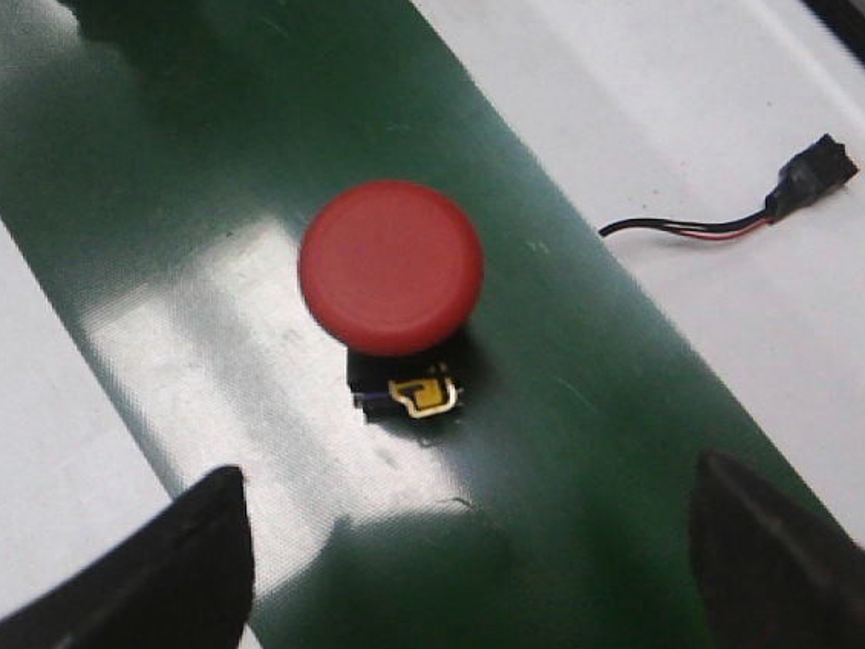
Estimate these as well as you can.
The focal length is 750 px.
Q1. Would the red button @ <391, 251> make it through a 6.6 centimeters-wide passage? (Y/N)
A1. Y

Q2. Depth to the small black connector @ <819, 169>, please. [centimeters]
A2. 30.6 centimeters

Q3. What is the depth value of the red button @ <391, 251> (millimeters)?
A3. 161 millimeters

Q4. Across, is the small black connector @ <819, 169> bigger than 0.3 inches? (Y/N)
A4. Y

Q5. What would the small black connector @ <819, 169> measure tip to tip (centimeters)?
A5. 3.9 centimeters

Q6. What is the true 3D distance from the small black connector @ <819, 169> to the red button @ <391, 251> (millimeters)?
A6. 219 millimeters

